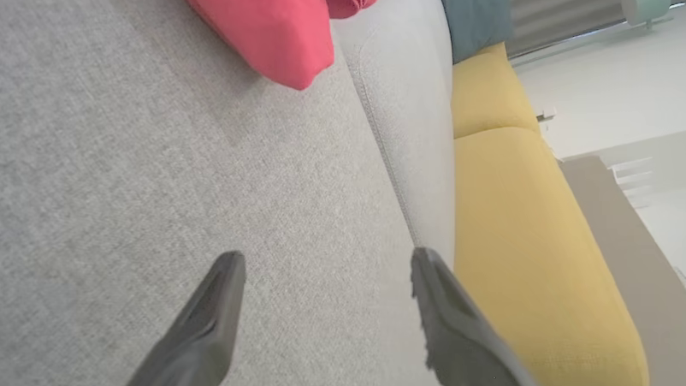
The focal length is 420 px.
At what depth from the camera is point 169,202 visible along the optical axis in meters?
0.151

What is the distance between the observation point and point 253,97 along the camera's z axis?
0.216 m

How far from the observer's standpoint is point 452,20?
2582mm

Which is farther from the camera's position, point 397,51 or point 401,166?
point 397,51

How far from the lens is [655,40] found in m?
2.787

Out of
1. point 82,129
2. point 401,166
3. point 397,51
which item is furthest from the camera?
point 397,51

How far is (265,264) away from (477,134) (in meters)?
1.613

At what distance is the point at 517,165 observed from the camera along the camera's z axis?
1370mm

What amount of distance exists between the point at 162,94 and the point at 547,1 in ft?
12.617

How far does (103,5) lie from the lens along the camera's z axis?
5.69 inches

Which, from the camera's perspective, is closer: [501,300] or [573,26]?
[501,300]

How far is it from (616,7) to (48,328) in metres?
4.073

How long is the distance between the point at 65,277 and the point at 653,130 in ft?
7.410

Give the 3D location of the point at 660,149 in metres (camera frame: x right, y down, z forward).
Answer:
(1.339, -0.184, 1.803)

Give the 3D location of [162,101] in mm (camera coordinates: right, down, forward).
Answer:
(-68, -35, 158)

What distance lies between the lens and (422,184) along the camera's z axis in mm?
731

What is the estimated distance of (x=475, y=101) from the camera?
1.992 metres

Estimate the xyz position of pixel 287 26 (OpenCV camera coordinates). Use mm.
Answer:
(-23, -69, 179)

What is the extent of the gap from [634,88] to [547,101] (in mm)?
422

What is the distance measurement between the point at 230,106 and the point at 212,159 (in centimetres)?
3.3

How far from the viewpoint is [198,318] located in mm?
78

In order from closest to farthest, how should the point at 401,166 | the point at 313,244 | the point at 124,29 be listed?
the point at 124,29 < the point at 313,244 < the point at 401,166

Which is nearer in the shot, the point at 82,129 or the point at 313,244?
the point at 82,129
